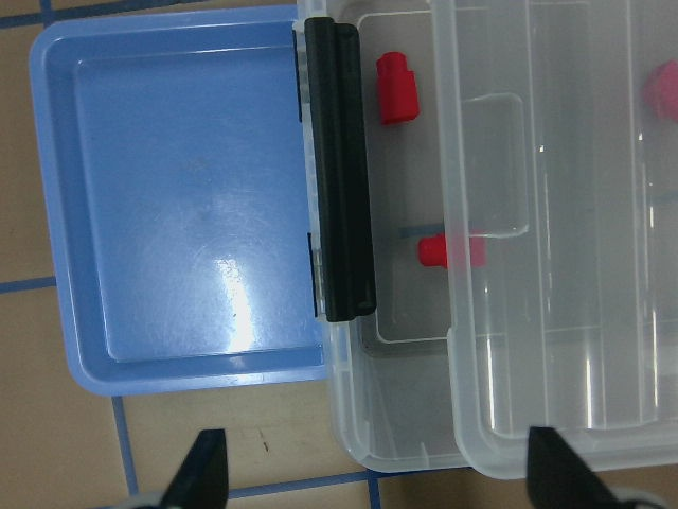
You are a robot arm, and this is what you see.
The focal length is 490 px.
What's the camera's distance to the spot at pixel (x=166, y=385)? approx. 44.6 cm
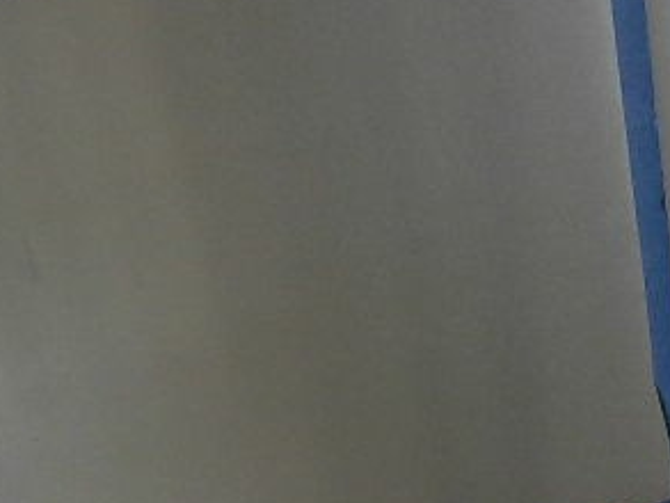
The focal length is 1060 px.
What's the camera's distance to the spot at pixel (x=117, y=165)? approx. 30.4 cm
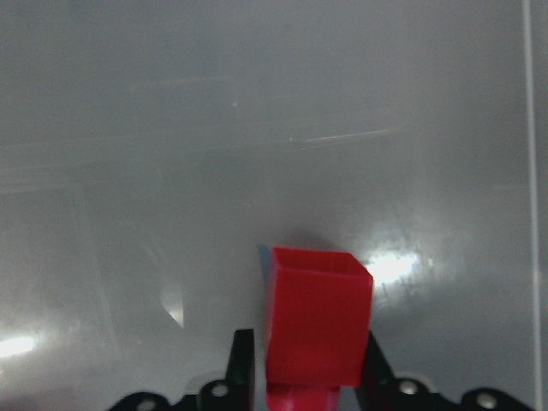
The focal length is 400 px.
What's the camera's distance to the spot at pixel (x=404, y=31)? approx. 15.3 cm
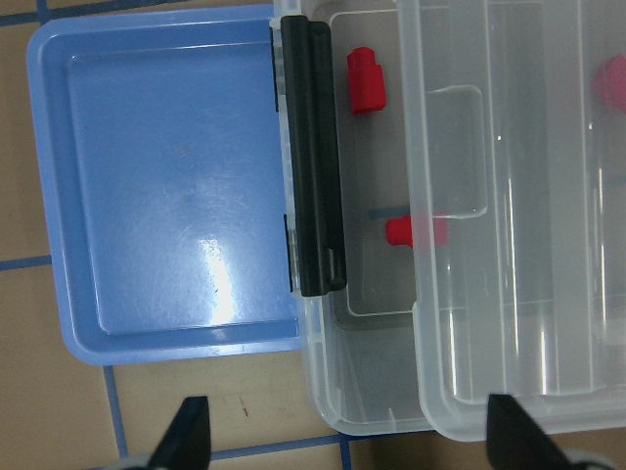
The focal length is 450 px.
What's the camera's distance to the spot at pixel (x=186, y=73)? approx. 44.7 cm
